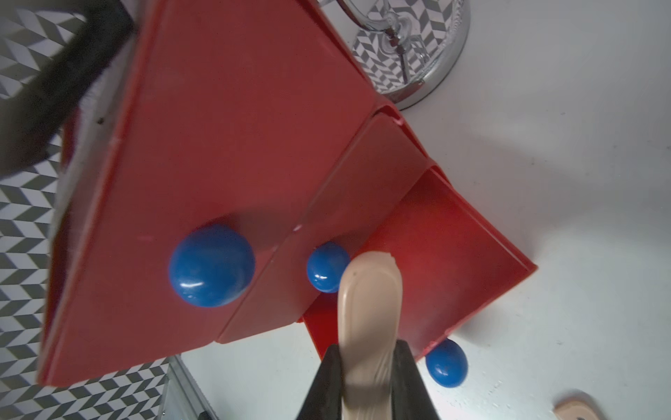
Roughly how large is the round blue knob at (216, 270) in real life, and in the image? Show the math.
True size: about 3.2 cm
Edge pixels: (180, 243), (243, 291)
Size in pixels = sqrt((243 - 180)^2 + (291 - 243)^2) = 79 px
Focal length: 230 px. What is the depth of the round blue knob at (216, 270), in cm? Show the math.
Distance = focal length * true size / size in pixels = 230 * 3.2 / 79 = 9.3 cm
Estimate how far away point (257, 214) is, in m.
0.111
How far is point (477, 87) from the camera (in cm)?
23.1
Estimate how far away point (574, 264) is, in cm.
17.0
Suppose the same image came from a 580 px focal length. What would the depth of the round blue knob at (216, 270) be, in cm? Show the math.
Distance = focal length * true size / size in pixels = 580 * 3.2 / 79 = 23.5 cm
